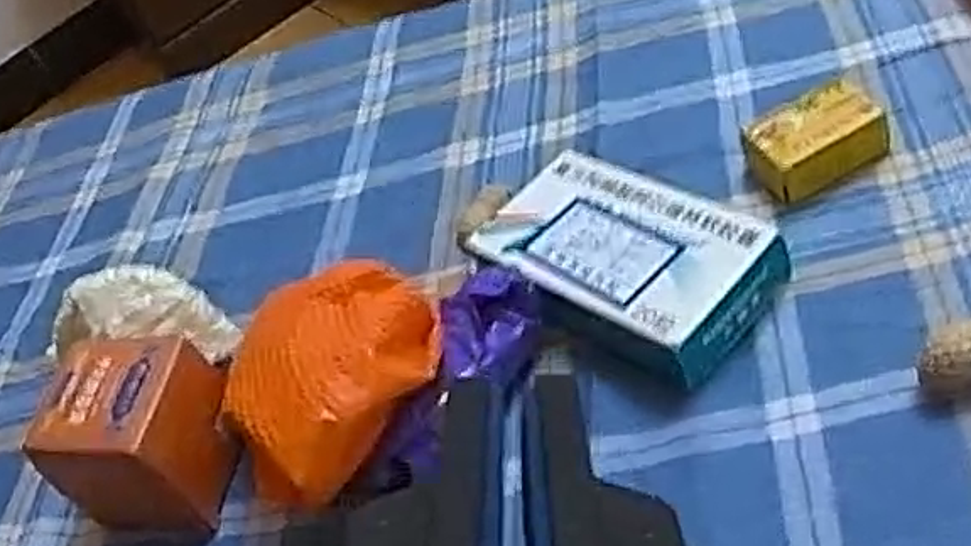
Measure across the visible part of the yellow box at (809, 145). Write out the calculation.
True span ≈ 4.8 cm
Endpoints: (752, 176), (883, 106)
Span in the image = √((883 − 752)² + (176 − 106)²) = 149 px
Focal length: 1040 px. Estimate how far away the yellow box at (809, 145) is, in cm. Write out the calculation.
Depth = focal length × true span / span in the image = 1040 × 4.8 / 149 = 33.5 cm
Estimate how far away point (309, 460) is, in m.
0.241
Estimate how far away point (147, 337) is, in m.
0.299
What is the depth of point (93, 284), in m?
0.334
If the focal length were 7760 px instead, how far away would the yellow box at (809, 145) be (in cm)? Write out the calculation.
Depth = focal length × true span / span in the image = 7760 × 4.8 / 149 = 250.0 cm
